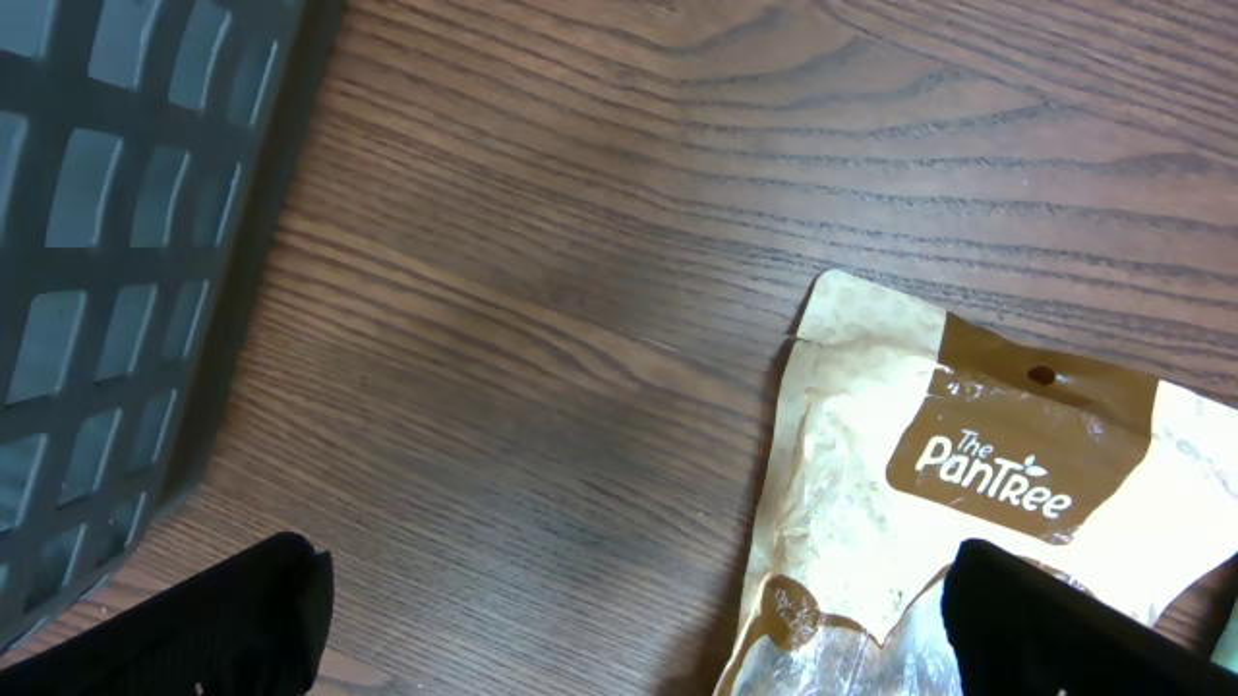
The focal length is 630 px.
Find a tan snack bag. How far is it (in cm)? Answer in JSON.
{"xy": [960, 435], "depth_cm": 20.5}
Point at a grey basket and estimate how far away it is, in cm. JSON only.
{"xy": [144, 80], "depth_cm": 14.1}
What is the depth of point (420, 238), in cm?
23.4
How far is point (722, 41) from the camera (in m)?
0.215
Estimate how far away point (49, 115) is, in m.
0.122
